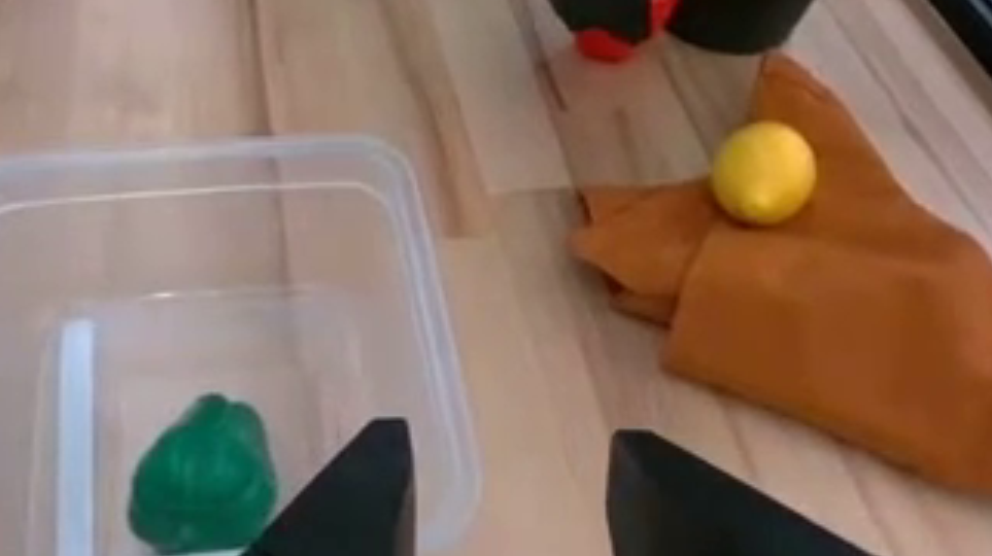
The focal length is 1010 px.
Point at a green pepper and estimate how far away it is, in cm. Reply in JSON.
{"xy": [202, 495], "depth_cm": 30.7}
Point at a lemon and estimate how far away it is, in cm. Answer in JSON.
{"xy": [764, 165], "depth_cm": 43.0}
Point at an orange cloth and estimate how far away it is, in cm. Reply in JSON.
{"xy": [848, 316], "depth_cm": 38.2}
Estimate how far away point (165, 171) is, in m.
0.372
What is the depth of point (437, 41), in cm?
53.0
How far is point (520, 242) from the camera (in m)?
0.445
